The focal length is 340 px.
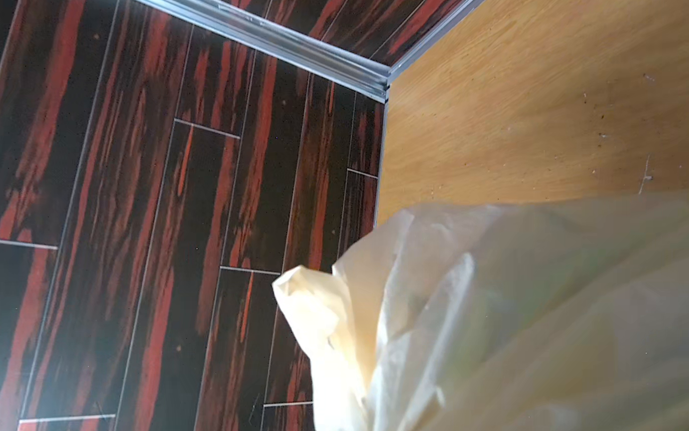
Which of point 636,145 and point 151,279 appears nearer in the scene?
point 636,145

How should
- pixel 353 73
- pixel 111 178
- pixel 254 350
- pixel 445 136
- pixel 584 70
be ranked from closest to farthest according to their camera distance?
pixel 584 70 < pixel 445 136 < pixel 111 178 < pixel 254 350 < pixel 353 73

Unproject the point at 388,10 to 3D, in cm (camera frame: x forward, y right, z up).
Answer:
(59.1, 7.8, 33.1)

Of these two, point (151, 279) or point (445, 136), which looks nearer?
point (445, 136)

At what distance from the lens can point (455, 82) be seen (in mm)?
505

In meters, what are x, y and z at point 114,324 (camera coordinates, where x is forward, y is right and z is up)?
(0.549, -0.363, -0.162)

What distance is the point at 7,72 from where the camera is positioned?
1.727ft

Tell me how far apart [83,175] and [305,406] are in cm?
53.8

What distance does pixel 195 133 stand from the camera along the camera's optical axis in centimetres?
62.3

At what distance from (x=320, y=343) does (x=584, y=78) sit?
0.358 metres

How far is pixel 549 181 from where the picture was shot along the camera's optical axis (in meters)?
0.334

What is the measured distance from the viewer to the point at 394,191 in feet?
2.002

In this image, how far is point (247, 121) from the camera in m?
0.663

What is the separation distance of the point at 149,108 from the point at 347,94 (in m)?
0.382

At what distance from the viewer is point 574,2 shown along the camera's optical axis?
1.128 feet

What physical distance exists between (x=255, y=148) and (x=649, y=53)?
57.9 centimetres

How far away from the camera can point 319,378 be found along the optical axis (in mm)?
107

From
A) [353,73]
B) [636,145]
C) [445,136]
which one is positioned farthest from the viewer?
[353,73]

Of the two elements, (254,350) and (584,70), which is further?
(254,350)

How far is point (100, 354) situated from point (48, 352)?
0.063m

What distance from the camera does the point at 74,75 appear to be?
55.8 centimetres

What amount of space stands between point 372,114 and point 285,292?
2.305 feet

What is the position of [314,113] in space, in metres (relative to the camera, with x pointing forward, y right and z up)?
(0.722, -0.060, 0.200)
